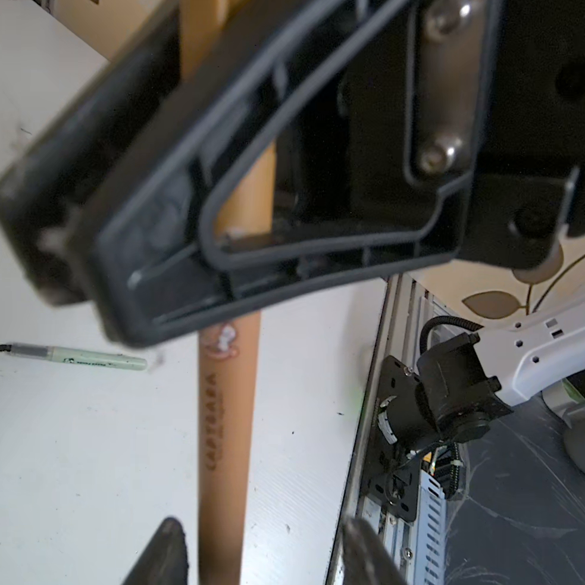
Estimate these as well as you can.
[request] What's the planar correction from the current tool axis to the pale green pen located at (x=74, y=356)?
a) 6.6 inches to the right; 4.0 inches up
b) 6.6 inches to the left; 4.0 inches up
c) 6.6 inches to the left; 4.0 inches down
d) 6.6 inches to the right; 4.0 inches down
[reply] c
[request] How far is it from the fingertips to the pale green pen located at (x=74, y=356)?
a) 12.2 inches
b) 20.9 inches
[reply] a
